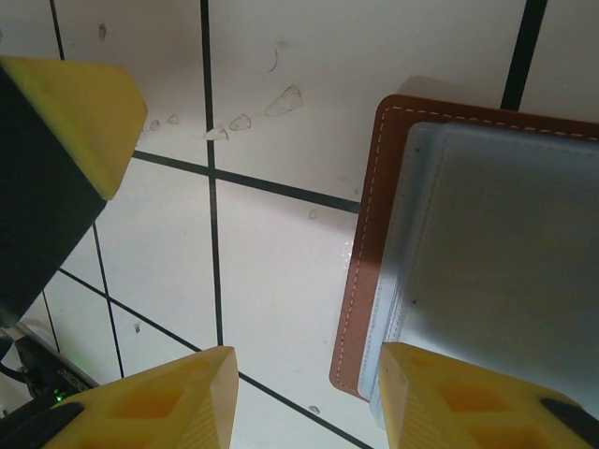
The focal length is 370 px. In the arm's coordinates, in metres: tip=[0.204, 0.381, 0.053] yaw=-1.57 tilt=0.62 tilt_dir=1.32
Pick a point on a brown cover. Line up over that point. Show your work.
Brown cover: pixel (400, 111)
Spot straight below the gripper: (365, 307)
Offset right in the image ≈ 0.008 m
Offset up in the image ≈ 0.060 m
Image right, in the arm's axes = (cos(yaw), sin(yaw)) = (cos(-1.57), sin(-1.57)) = (0.001, -1.000)
Image up, in the arm's axes = (-sin(yaw), cos(yaw)) = (1.000, 0.001)
Move = offset right × image right + offset up × image up = 0.008 × (0.001, -1.000) + 0.060 × (1.000, 0.001) = (0.060, -0.008) m
New position = tip + move = (0.204, 0.381) + (0.060, -0.008) = (0.264, 0.373) m
Distance to move = √(0.060² + (-0.008)²) = 0.061 m
Lined up to begin with (within 0.02 m)? 0.061 ≥ 0.02, so no
